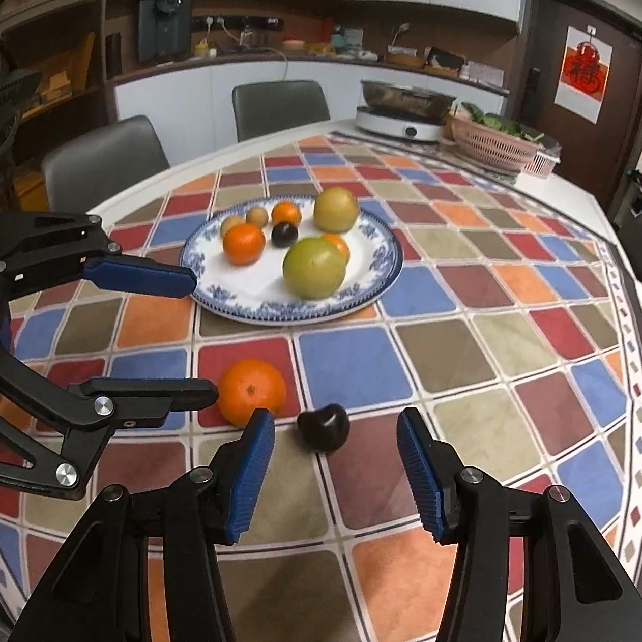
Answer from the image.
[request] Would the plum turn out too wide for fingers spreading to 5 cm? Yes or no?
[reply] No
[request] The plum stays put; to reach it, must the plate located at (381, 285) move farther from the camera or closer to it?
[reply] closer
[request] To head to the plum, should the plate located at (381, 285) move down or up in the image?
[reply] down
